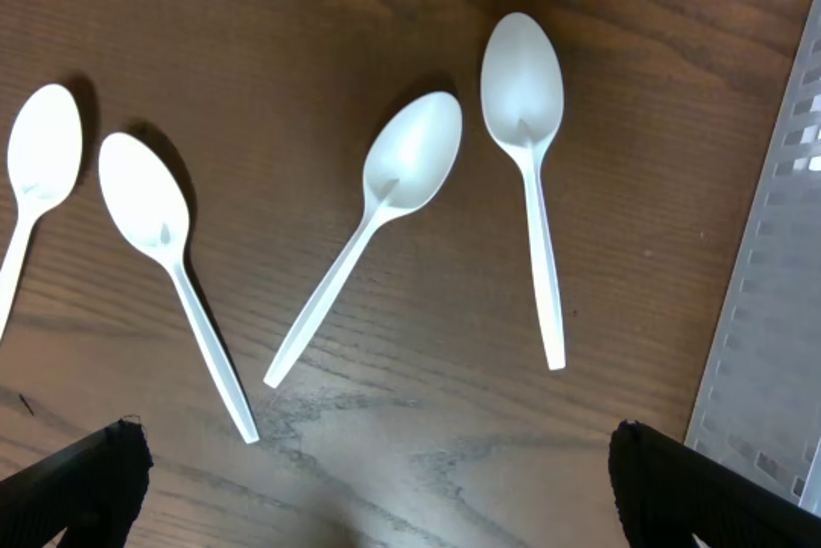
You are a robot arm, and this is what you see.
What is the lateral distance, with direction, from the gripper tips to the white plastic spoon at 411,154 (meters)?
0.02m right

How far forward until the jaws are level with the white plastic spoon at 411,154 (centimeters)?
16cm

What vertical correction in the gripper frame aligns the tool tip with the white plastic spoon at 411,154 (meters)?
0.02m up

